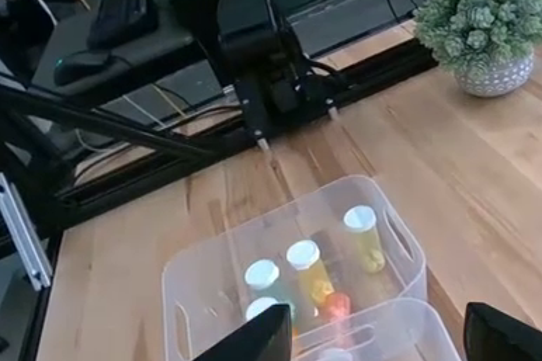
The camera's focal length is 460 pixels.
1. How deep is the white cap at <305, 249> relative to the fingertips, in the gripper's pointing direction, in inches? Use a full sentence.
Along the tool axis, the white cap at <305, 249> sits beyond the tool tip by 9.8 inches.
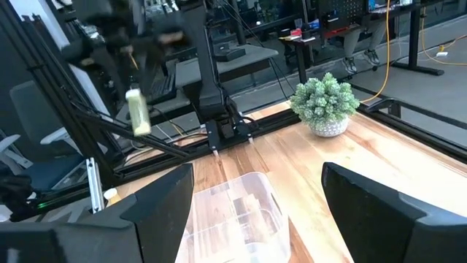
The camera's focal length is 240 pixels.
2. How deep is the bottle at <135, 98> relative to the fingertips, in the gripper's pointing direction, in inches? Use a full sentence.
Along the tool axis, the bottle at <135, 98> sits beyond the tool tip by 7.9 inches.
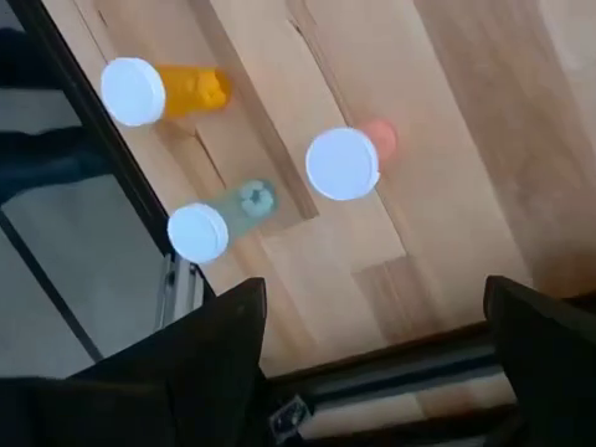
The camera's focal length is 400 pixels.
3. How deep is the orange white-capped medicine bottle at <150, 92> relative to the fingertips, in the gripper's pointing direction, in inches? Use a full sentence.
Along the tool axis, the orange white-capped medicine bottle at <150, 92> sits beyond the tool tip by 2.8 inches.
